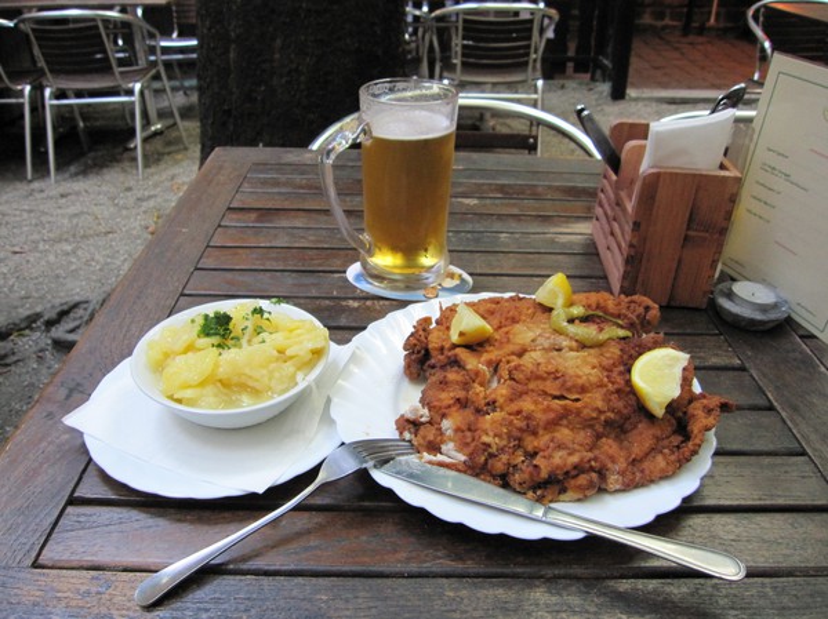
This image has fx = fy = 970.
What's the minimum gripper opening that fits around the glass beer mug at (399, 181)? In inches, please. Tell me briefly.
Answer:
4.0 inches or so.
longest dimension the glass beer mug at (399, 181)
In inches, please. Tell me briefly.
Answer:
6.6 inches or so.
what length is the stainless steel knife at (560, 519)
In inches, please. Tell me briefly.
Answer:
close to 8.5 inches
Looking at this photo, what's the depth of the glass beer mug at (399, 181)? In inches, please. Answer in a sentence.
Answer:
I'd estimate 30.1 inches.
